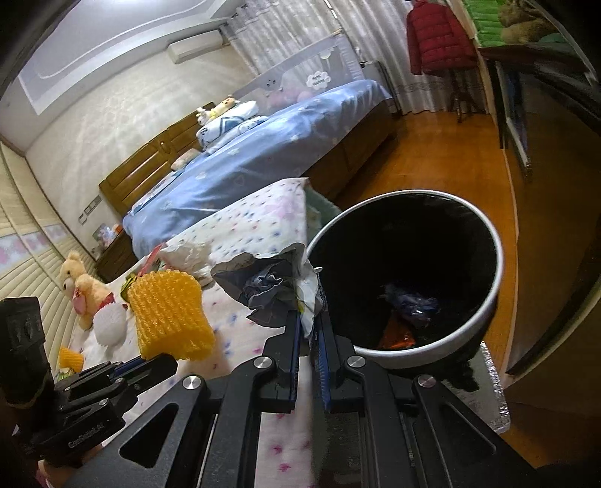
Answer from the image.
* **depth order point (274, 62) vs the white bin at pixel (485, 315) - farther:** point (274, 62)
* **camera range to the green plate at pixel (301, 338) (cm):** not in this picture
